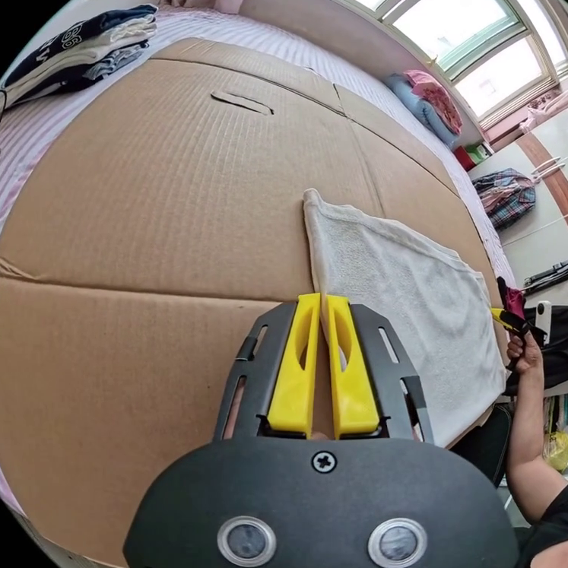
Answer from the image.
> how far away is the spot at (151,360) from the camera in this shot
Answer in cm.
18.3 centimetres
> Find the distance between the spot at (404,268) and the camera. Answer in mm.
381 millimetres
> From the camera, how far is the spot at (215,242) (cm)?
25.6 centimetres
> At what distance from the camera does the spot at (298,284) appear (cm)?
28.2 centimetres
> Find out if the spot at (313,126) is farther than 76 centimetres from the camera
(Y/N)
N
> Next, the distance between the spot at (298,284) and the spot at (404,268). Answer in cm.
24.4 centimetres
